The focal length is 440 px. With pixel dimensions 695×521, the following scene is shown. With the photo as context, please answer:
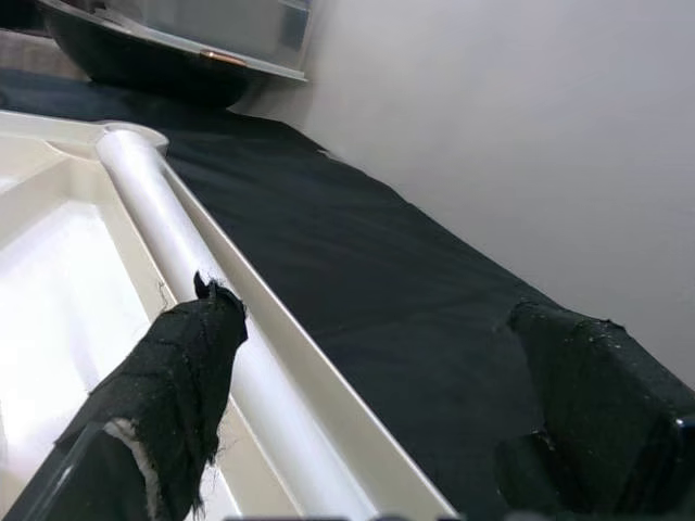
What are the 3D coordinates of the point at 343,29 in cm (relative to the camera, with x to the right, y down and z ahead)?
(-2.0, -38.6, 74.7)

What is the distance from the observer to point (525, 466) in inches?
3.40

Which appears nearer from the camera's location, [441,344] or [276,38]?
[441,344]

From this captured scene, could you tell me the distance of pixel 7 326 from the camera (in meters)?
0.19

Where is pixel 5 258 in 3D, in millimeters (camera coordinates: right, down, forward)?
(-177, -1, 225)

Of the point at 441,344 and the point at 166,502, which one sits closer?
the point at 166,502

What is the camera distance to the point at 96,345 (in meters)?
0.20

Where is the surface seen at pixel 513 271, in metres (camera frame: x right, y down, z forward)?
(0.192, 0.014, 0.543)

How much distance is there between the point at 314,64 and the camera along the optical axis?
0.79 meters

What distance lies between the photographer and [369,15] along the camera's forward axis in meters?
0.72

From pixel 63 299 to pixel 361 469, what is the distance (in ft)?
0.54

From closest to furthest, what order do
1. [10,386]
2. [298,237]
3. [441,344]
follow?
[10,386] < [441,344] < [298,237]

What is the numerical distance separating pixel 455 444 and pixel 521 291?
298 millimetres

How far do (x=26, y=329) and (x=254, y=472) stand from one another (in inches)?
4.57

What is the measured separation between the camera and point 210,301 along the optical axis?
89 mm

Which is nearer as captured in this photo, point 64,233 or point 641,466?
point 641,466

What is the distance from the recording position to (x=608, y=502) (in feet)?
0.23

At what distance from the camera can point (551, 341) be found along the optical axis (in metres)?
0.09

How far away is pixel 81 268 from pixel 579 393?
0.819 ft

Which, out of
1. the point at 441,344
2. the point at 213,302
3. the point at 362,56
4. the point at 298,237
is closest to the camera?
the point at 213,302

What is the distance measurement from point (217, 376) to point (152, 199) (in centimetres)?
27.9

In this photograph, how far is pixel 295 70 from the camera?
77.3 cm

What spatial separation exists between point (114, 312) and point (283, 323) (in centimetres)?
8.5
